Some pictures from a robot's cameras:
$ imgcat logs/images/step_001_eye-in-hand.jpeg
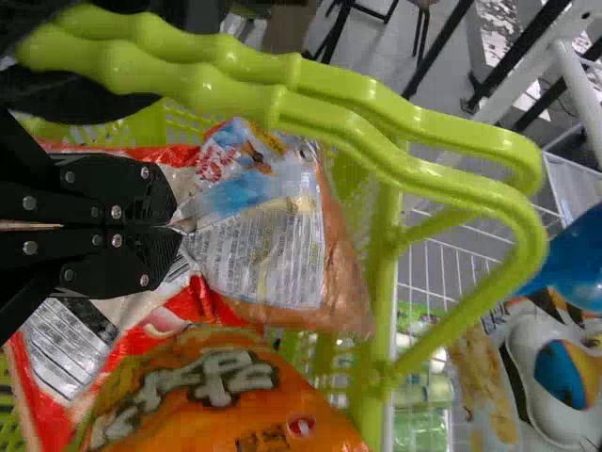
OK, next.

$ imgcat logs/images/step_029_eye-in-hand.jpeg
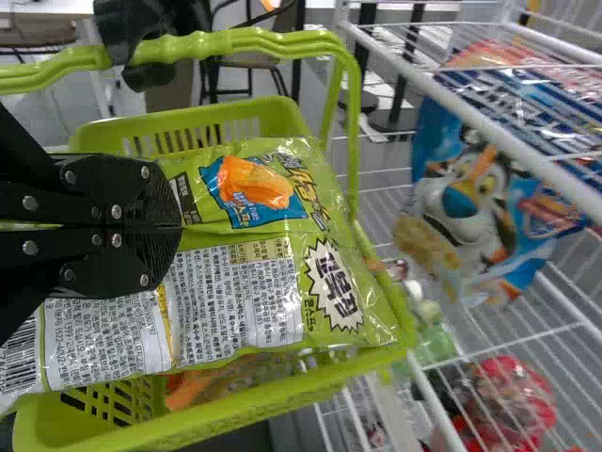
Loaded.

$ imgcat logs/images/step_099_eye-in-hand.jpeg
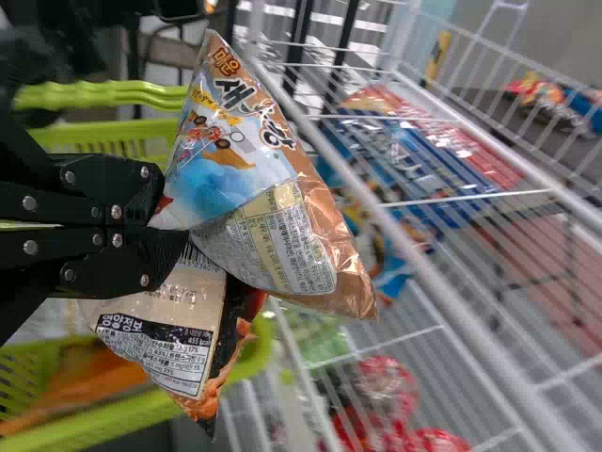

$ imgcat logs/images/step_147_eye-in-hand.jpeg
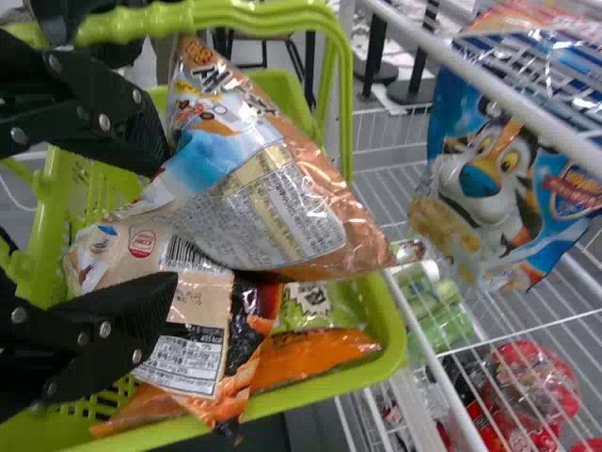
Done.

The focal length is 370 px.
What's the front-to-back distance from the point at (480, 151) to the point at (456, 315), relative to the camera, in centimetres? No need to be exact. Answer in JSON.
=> {"result_cm": 26}
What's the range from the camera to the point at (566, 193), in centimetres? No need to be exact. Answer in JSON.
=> {"result_cm": 35}
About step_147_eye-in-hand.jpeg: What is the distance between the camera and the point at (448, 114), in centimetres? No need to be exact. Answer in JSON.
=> {"result_cm": 47}
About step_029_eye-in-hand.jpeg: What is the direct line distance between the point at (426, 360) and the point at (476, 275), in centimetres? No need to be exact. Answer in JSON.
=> {"result_cm": 28}
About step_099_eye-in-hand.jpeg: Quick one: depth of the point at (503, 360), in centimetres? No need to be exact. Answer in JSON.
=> {"result_cm": 20}
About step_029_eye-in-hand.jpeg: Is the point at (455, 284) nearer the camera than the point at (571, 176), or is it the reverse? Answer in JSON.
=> {"result": "point at (571, 176)"}
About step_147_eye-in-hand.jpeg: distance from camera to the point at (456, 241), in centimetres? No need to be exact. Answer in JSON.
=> {"result_cm": 46}
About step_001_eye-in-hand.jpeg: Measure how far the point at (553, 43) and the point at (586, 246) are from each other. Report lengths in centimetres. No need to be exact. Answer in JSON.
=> {"result_cm": 18}
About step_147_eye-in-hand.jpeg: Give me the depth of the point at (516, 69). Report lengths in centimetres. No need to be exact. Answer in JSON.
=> {"result_cm": 40}
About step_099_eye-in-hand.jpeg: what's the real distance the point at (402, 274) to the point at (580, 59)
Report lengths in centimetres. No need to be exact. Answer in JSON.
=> {"result_cm": 167}
